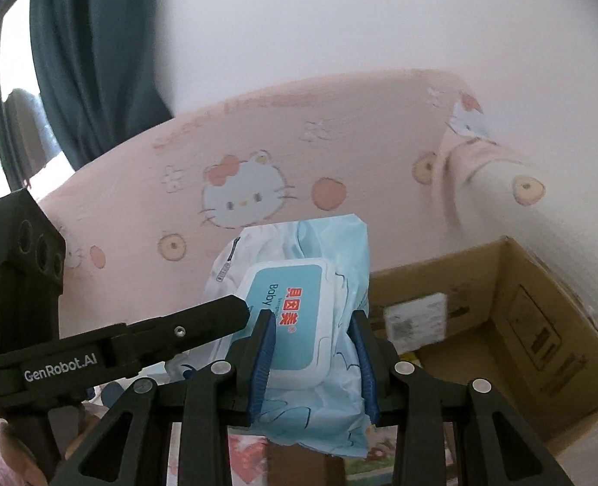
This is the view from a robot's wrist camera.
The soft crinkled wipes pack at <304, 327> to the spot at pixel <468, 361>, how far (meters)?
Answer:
~0.337 metres
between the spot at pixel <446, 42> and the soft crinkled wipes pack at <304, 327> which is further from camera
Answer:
That would be the spot at pixel <446, 42>.
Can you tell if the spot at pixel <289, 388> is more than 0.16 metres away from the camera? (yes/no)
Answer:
No.
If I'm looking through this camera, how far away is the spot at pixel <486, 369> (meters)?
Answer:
Estimated at 0.282 metres.
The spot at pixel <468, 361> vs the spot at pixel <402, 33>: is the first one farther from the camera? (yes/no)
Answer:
No.
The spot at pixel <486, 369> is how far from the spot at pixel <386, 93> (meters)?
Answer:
I get 0.498 metres.
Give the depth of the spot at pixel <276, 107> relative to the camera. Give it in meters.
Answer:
Roughly 0.469 metres from the viewpoint.
